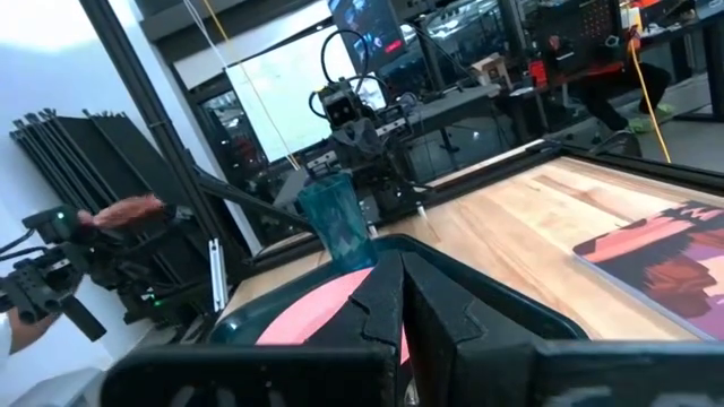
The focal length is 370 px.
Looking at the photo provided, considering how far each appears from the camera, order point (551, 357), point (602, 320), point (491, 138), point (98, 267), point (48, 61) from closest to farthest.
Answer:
point (551, 357) < point (602, 320) < point (98, 267) < point (48, 61) < point (491, 138)

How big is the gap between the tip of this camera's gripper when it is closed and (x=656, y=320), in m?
0.307

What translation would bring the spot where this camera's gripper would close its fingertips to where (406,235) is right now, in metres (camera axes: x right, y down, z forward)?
(0.055, 0.032, 0.510)

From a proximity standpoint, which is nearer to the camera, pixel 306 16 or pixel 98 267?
pixel 98 267

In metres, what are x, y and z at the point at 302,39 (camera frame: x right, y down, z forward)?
(-0.531, -1.363, 3.007)

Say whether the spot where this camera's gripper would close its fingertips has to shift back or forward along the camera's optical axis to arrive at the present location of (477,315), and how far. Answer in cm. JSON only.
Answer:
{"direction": "back", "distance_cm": 4.1}

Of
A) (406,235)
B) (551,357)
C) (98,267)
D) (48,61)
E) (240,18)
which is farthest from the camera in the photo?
(240,18)

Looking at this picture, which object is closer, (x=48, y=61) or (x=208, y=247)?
(x=208, y=247)

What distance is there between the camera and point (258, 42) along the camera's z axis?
3.198 metres

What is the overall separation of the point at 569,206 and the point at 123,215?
0.845 meters

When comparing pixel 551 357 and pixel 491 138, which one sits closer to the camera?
pixel 551 357

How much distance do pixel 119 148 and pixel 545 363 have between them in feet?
10.406

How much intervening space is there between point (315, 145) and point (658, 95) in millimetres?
3353

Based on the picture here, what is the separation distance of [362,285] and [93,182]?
2.948 m

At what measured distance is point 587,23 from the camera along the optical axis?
2.075 metres

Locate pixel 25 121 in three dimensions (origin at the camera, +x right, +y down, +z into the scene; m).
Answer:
(-2.233, -0.549, 2.385)

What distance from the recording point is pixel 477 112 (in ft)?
3.937

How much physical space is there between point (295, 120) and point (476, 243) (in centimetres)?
286.2

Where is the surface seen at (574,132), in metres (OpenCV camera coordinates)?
(1.959, -0.691, 3.482)

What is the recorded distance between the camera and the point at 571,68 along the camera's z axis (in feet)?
7.036

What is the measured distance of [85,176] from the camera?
240.3cm

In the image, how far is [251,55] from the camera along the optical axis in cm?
308.7

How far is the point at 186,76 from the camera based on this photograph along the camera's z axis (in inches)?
130.72

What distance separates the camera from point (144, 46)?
3.131 meters

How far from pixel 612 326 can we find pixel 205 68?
3666 mm

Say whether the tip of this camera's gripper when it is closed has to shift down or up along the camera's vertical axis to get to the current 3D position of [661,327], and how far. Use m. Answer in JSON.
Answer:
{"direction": "down", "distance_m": 0.079}

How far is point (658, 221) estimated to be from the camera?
0.413m
